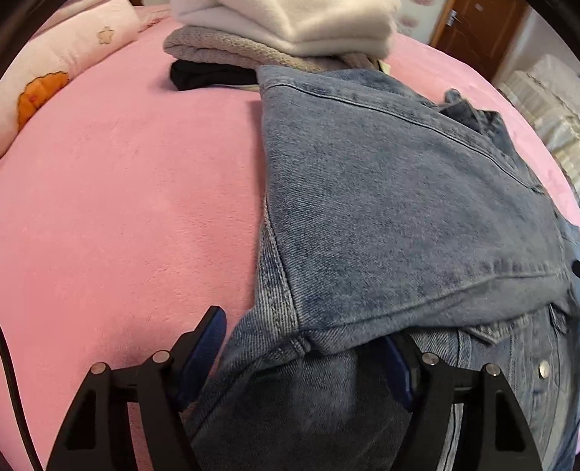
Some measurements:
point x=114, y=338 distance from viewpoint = 0.084 m.
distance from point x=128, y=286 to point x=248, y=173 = 0.103 m.
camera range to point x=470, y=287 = 0.094 m.
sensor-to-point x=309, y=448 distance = 0.071 m.
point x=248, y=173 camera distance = 0.153 m.
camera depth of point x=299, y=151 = 0.128 m.
